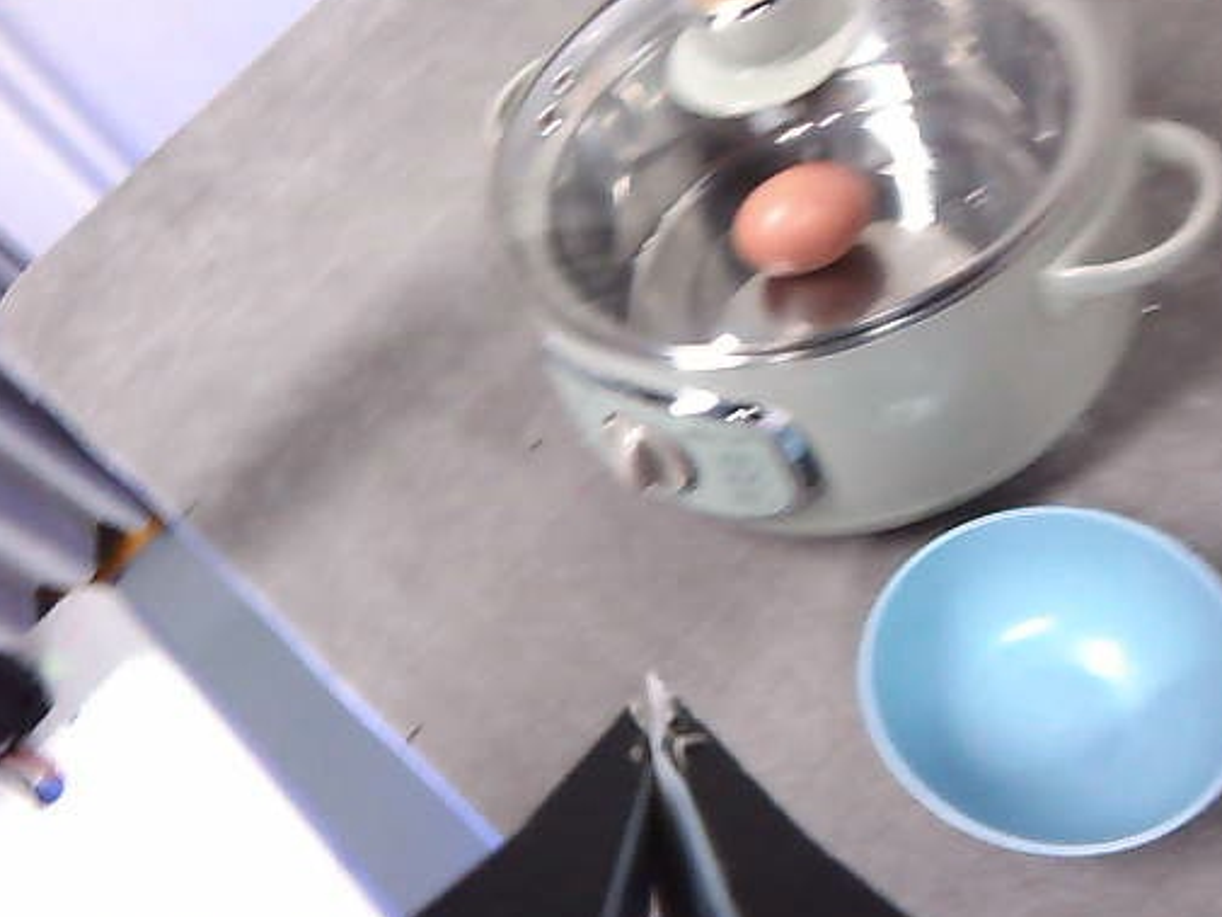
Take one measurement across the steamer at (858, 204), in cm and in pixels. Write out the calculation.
Real size ≈ 23.4 cm
Edges: (562, 399), (1129, 28)
Apparent size = √((1129 - 562)² + (399 - 28)²) = 678 px
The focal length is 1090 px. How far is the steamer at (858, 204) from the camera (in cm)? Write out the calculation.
Depth = focal length × real size / apparent size = 1090 × 23.4 / 678 = 37.6 cm
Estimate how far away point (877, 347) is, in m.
0.346
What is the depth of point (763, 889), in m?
0.087
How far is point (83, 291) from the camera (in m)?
0.763
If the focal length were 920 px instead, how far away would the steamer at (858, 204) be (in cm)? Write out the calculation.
Depth = focal length × real size / apparent size = 920 × 23.4 / 678 = 31.8 cm
